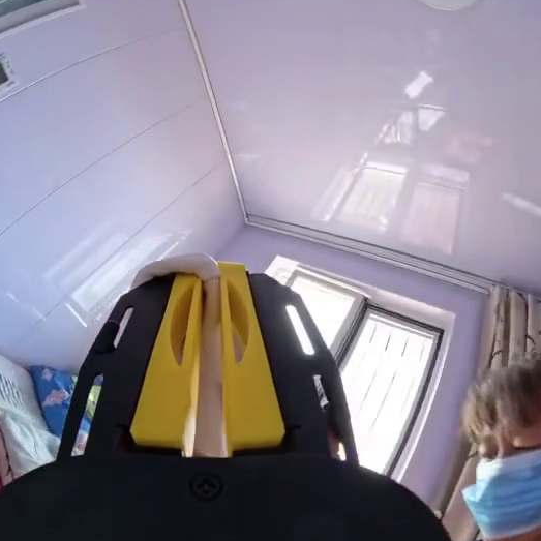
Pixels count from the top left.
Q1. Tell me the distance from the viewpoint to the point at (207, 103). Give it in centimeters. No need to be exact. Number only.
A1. 227

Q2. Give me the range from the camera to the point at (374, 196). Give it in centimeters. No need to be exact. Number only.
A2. 222

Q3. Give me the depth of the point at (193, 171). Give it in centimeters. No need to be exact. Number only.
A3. 244

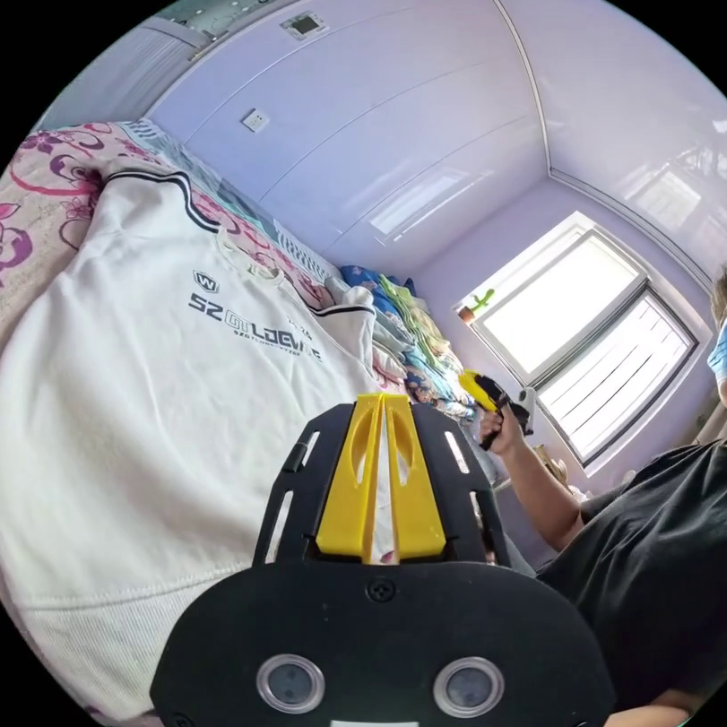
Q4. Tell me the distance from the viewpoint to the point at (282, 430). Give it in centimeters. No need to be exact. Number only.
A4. 33

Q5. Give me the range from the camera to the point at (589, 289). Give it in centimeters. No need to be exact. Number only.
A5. 163

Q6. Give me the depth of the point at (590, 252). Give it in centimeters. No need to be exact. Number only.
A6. 166

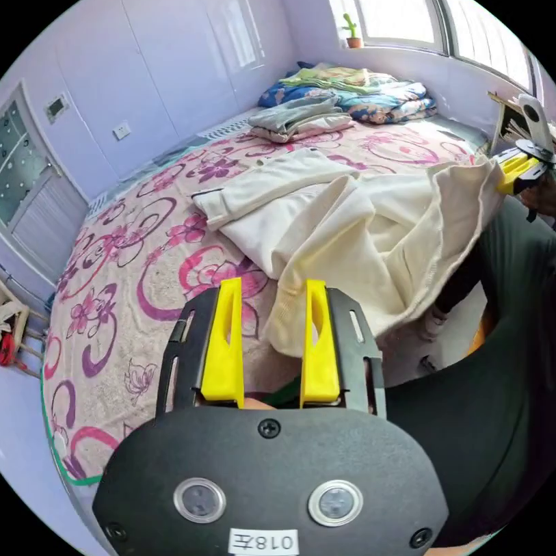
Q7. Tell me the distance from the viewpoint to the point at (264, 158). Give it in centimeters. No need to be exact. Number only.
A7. 66

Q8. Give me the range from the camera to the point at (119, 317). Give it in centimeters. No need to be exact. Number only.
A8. 35

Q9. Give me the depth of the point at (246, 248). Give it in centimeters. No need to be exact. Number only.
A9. 37

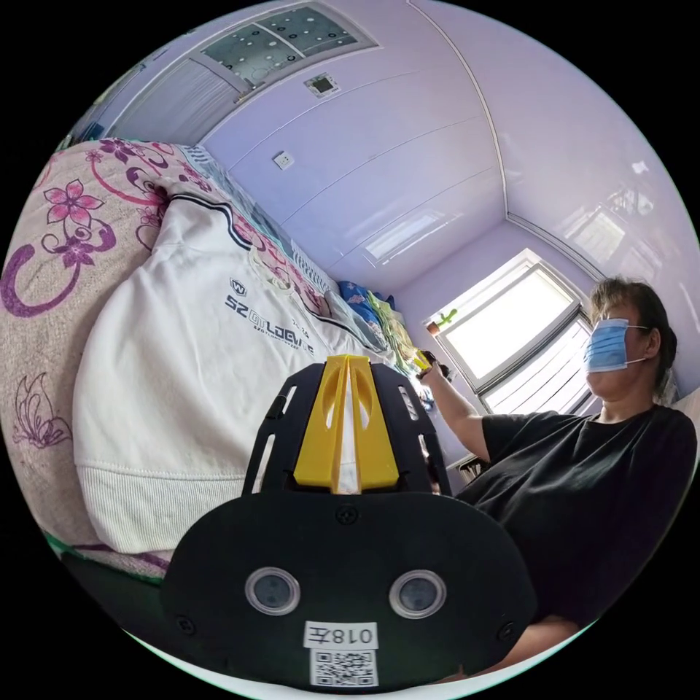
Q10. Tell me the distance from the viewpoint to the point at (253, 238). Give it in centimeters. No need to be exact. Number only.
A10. 80

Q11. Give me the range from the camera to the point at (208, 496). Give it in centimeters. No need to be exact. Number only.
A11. 16

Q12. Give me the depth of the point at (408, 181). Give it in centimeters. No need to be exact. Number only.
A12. 151

